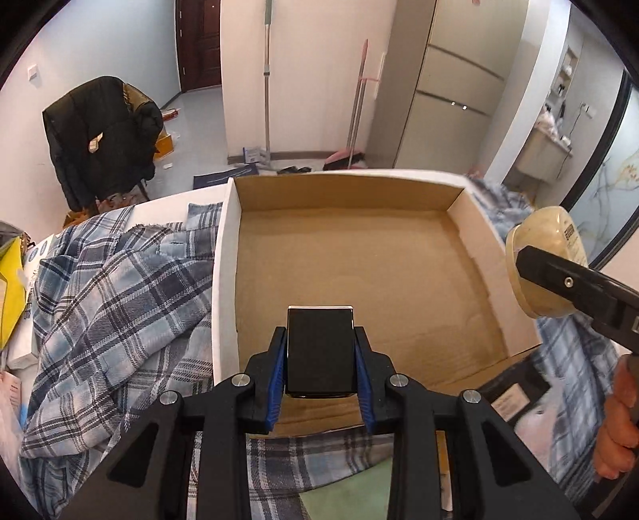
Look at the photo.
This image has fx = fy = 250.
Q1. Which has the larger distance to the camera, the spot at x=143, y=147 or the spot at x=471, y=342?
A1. spot at x=143, y=147

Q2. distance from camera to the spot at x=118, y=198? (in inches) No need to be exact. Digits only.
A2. 47

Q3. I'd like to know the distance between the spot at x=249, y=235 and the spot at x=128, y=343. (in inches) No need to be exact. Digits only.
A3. 5

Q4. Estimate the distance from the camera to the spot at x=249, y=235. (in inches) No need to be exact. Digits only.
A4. 8

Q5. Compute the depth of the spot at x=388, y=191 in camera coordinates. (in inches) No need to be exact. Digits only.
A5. 9

